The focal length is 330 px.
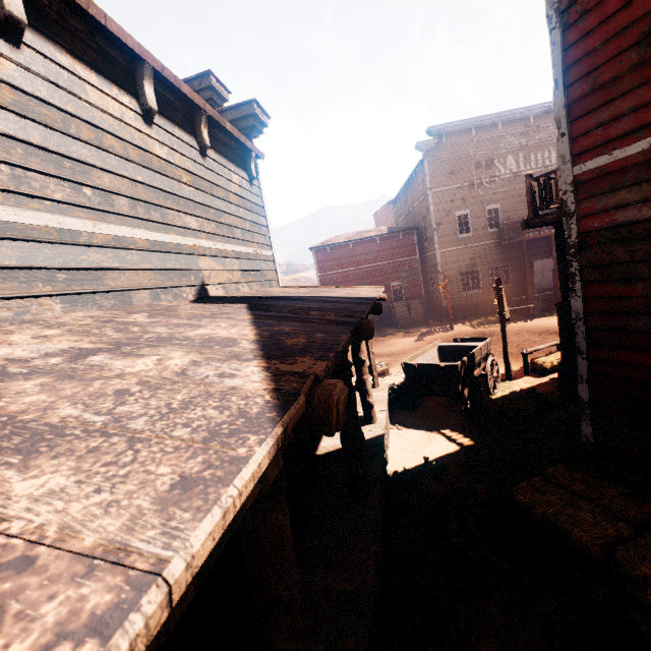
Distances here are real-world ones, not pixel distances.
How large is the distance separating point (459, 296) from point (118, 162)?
2235 cm

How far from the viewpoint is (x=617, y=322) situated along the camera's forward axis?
163 inches

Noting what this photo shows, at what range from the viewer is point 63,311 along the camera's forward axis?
105 inches

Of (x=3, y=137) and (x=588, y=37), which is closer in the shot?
(x=3, y=137)

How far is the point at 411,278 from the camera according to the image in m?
25.4

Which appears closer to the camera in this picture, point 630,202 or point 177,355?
point 177,355

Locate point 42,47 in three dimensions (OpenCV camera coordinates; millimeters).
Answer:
(-2456, -2412, 2822)

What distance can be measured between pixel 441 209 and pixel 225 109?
1838 centimetres

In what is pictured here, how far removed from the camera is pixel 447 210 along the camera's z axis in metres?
21.9

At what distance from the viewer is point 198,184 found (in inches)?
193

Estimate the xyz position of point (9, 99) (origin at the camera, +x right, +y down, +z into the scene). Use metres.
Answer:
(-2.44, -1.75, 2.51)

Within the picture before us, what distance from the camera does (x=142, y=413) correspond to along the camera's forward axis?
99 cm

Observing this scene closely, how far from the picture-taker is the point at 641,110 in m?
3.53

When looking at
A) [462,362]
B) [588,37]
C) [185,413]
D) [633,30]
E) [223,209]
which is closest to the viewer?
[185,413]

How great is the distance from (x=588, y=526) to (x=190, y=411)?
4721 millimetres

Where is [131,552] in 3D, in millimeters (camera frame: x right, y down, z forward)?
(-309, 362, 519)

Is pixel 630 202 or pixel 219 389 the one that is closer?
pixel 219 389

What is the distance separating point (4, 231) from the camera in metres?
2.34

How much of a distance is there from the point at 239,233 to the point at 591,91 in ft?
17.5

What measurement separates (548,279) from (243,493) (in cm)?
3636

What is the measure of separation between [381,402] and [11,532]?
26.2 ft

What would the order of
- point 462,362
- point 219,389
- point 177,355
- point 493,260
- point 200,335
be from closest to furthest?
point 219,389 < point 177,355 < point 200,335 < point 462,362 < point 493,260

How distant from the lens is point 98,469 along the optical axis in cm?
72
